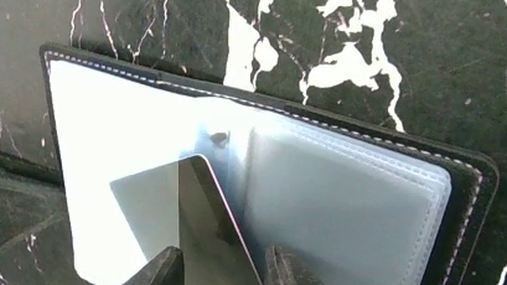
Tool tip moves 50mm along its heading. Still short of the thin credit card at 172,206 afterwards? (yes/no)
no
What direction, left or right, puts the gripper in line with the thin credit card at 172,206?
left
